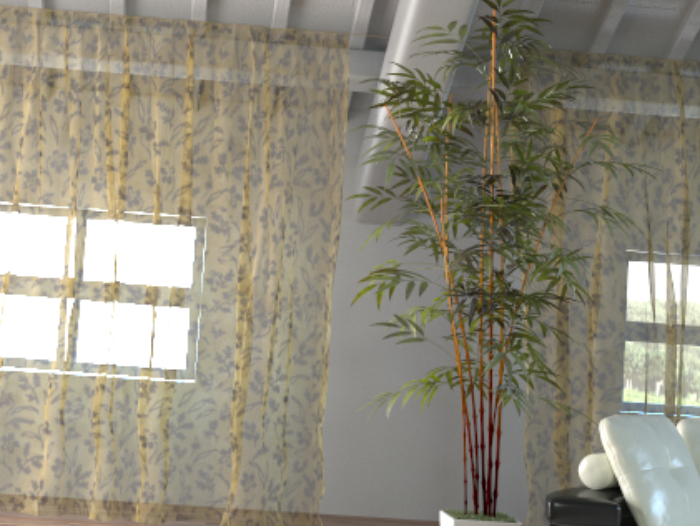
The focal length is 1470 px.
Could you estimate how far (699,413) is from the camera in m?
12.6

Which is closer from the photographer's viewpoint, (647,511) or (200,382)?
(647,511)

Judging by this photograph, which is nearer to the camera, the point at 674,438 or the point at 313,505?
the point at 674,438

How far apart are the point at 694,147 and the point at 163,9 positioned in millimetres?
6539

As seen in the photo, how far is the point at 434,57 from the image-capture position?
711 cm

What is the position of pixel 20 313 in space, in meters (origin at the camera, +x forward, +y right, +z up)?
(15.05, -3.38, -0.52)

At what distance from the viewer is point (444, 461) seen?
334 inches

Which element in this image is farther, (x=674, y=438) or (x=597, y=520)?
(x=674, y=438)

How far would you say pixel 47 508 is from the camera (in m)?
14.2

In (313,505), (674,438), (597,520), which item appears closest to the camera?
(597,520)

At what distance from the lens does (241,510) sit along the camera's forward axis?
1359cm

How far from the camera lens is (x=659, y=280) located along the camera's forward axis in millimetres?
13254

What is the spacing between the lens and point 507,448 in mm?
8538

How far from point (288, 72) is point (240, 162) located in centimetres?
109

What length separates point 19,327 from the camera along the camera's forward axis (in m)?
15.0

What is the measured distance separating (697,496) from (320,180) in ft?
29.7

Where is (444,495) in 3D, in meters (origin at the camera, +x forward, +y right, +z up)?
(8.49, 0.53, -1.30)

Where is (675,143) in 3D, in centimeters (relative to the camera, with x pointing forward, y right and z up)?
(1311, 286, 105)

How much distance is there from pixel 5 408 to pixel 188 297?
2.26 meters

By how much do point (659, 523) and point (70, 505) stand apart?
32.6 ft

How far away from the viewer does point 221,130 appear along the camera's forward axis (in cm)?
1452

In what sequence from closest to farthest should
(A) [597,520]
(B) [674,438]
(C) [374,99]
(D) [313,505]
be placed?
(A) [597,520] < (B) [674,438] < (C) [374,99] < (D) [313,505]

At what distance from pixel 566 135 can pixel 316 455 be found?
144 inches
